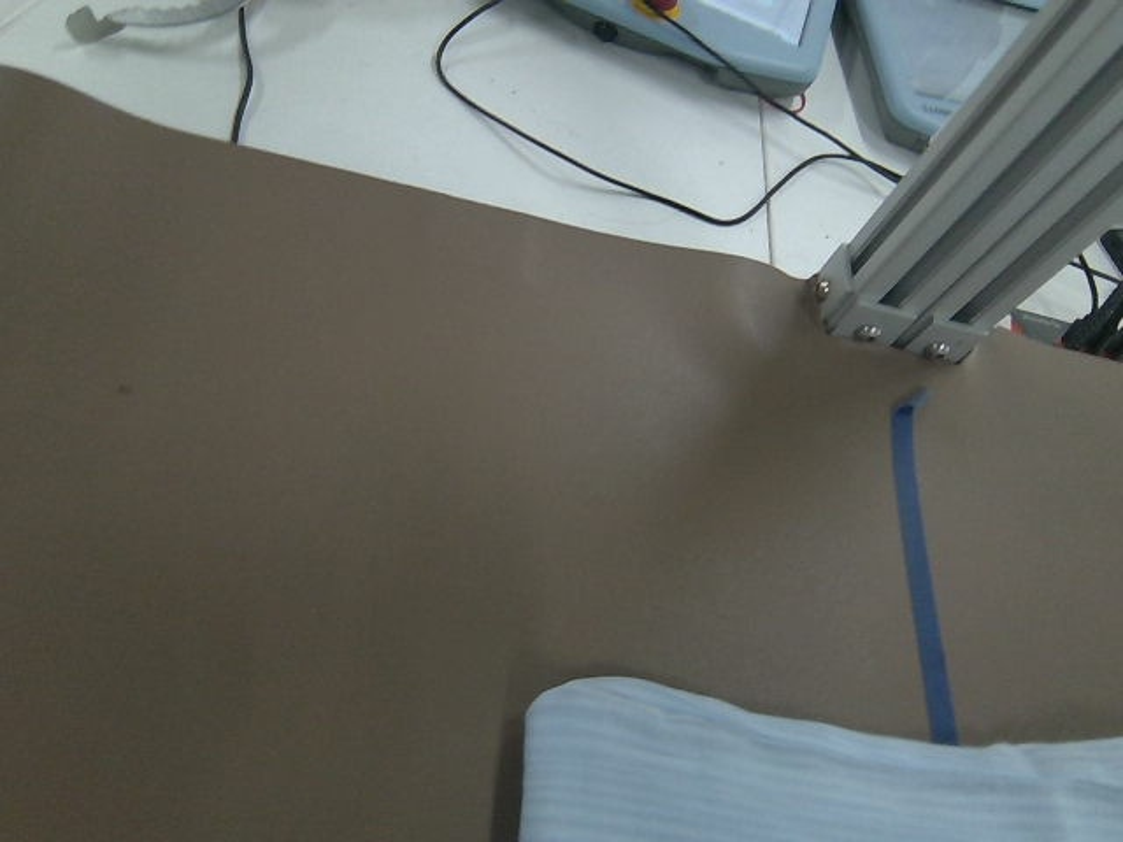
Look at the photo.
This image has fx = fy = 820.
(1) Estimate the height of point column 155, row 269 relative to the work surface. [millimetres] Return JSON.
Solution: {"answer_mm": 0}
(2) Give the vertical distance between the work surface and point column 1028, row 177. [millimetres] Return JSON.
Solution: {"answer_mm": 96}
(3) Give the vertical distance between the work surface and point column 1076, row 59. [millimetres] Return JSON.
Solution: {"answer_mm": 135}
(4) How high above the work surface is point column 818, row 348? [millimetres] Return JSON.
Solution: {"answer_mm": 0}
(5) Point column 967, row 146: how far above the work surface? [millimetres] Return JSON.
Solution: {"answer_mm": 93}
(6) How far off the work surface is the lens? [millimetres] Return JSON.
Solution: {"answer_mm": 243}
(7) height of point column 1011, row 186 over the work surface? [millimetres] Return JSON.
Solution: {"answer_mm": 91}
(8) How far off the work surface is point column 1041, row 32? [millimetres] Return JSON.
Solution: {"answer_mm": 131}
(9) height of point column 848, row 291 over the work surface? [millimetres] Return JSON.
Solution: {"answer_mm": 25}
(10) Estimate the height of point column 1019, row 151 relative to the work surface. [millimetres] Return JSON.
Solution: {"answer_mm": 103}
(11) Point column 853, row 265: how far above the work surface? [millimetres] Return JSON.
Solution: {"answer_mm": 26}
